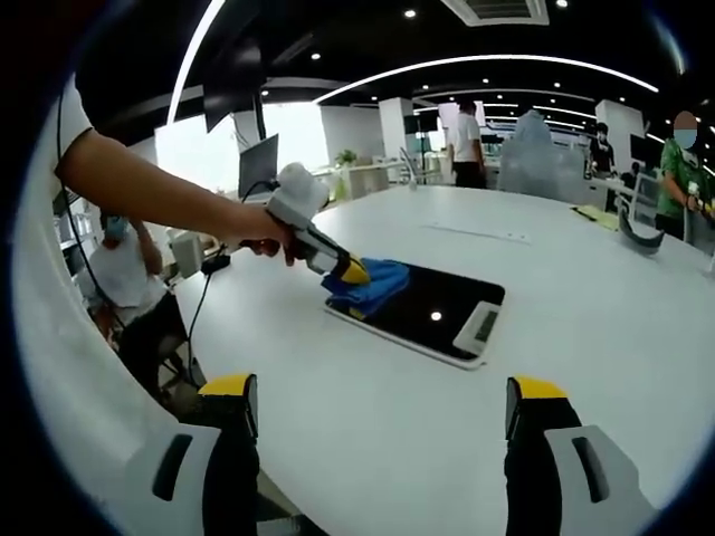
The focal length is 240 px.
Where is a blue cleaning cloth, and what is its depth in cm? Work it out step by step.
Position in the image: (388, 274)
Edges: (331, 304), (407, 267)
Span in the image = sqrt((407 - 331)**2 + (304 - 267)**2) = 85 px
Actual span ~ 12.9 cm
Depth = focal length * actual span / span in the image = 240 * 12.9 / 85 = 36.4 cm
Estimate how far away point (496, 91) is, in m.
3.458
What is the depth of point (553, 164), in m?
0.760
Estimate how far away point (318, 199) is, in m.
0.284
